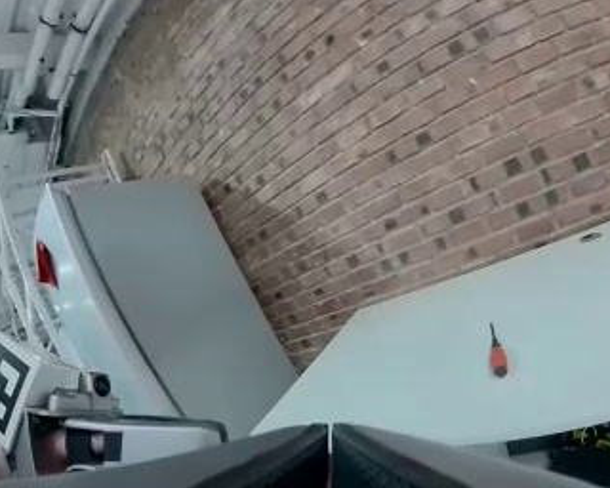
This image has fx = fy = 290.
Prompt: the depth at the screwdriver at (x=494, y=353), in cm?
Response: 35

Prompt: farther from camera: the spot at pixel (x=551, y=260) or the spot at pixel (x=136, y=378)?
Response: spot at pixel (x=136, y=378)

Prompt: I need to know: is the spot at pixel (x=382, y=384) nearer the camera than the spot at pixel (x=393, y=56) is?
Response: Yes.

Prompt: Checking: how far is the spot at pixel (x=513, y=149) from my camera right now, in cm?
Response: 66

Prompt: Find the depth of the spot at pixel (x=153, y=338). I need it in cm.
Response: 76

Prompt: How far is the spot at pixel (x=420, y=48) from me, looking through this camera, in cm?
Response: 72

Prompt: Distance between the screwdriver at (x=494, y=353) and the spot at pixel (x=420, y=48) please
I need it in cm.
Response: 81

